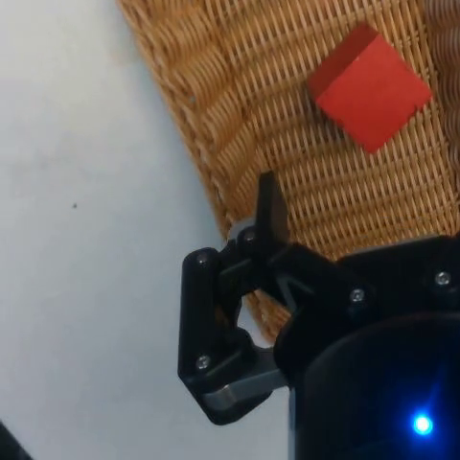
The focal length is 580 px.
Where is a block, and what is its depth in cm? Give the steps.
Location: (362, 85)
Edge pixels: (335, 121), (400, 56)
Size in the image = √((400 − 335)² + (121 − 56)²) = 92 px
True size ≈ 5.0 cm
Distance from the camera = focal length × true size / size in the image = 580 × 5.0 / 92 = 31.5 cm
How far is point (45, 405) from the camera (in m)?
0.510
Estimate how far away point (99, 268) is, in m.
0.449
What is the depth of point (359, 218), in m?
0.422
